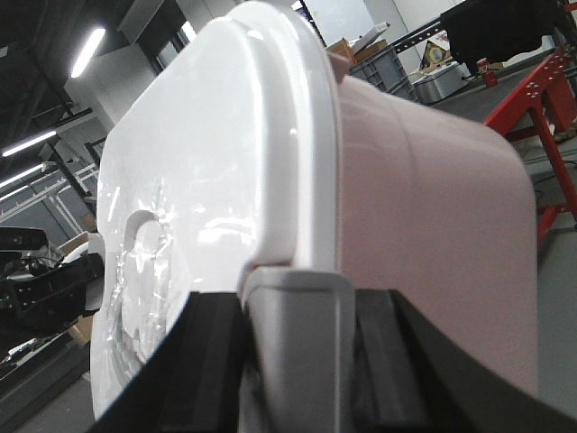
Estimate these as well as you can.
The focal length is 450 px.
What's the distance from my viewpoint to the white bin at pixel 433,234? Answer: 0.164 m
which one is more distant the point at 123,191 or the point at 229,215 Answer: The point at 123,191
What's the z-distance of the point at 44,268 from the camera? Answer: 0.388 m
In the actual world, the white bin at pixel 433,234 is how far from the point at 44,268? Answer: 0.349 m
What depth would a depth sensor at the camera report for the point at 515,265? Answer: 0.205 m
depth from camera for the point at 483,253 Answer: 0.187 m
